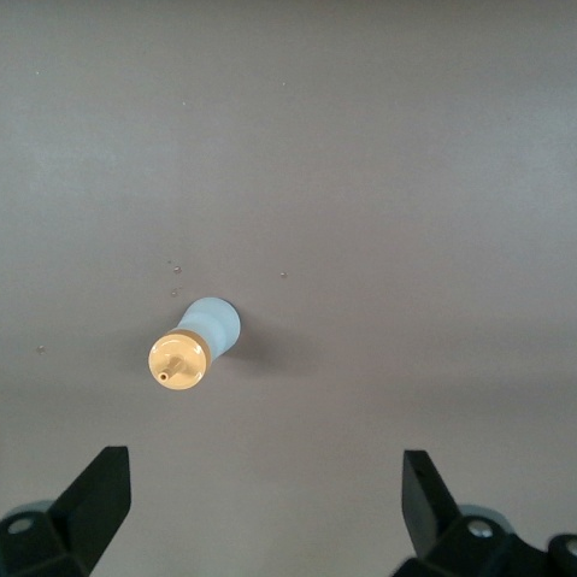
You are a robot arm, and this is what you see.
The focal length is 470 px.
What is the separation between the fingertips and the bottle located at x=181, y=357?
27.0 centimeters
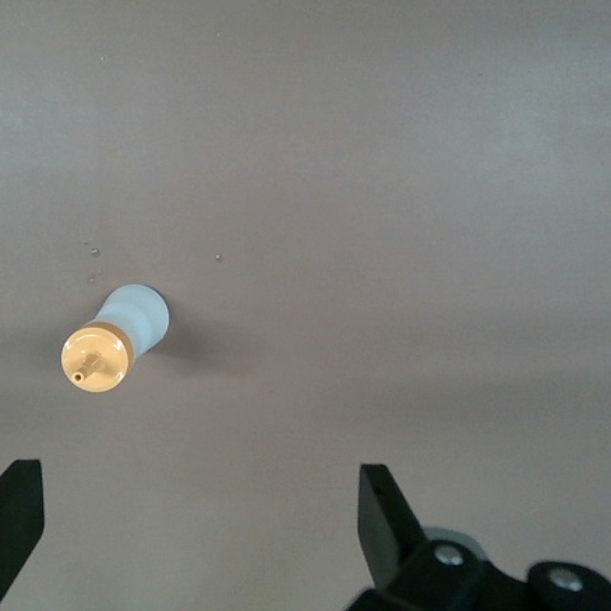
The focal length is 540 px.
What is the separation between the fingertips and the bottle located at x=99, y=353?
26.9 centimeters
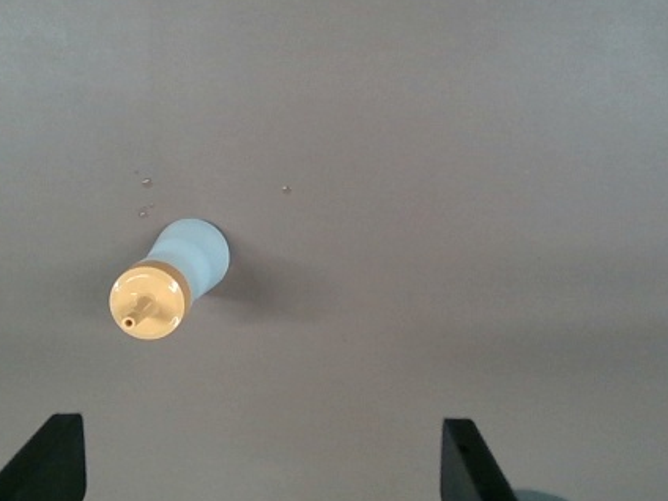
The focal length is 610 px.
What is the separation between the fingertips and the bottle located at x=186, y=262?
31.9 centimeters
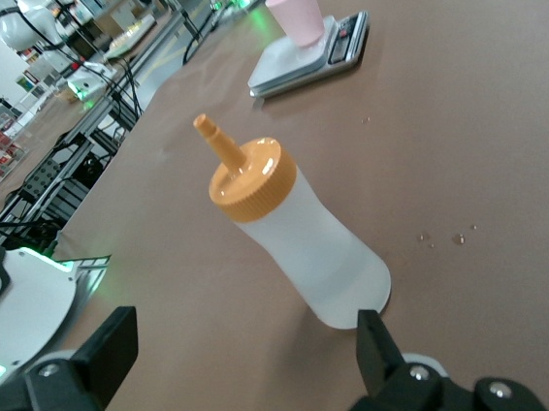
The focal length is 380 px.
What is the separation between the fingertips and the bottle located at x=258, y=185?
6.7 centimeters
